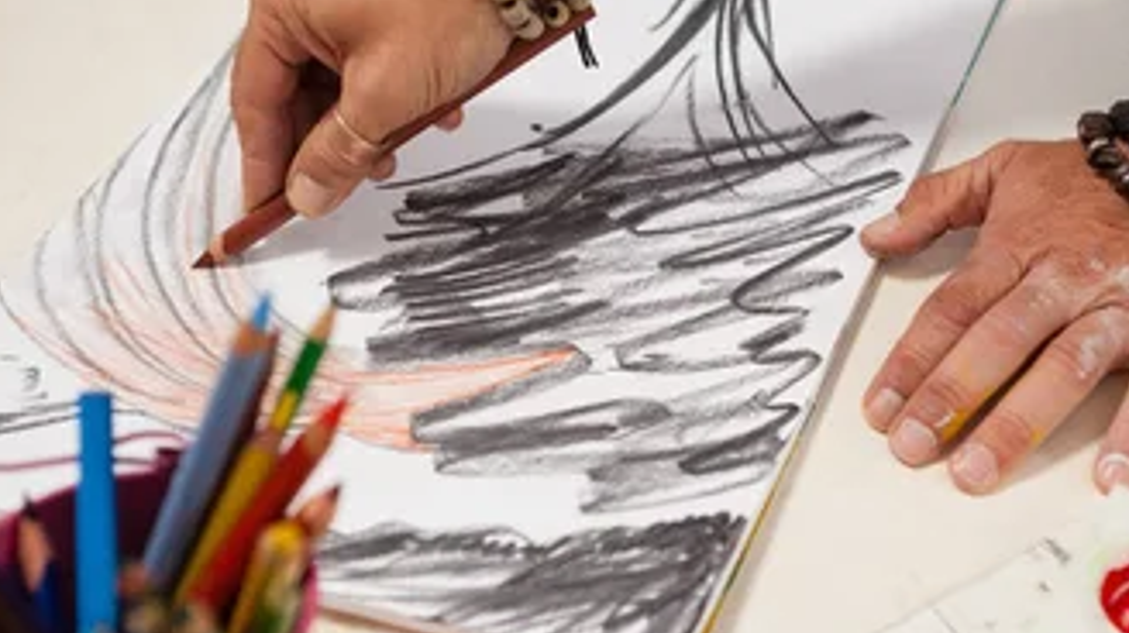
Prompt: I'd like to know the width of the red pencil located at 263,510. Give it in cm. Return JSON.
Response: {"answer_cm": 0.8}

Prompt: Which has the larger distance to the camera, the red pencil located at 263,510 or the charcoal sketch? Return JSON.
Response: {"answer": "charcoal sketch"}

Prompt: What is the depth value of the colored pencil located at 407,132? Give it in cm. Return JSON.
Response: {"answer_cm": 88.0}

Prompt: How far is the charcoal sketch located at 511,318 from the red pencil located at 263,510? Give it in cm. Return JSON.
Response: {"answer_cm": 21.4}

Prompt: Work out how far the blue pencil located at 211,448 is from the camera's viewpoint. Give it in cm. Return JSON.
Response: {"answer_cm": 63.3}

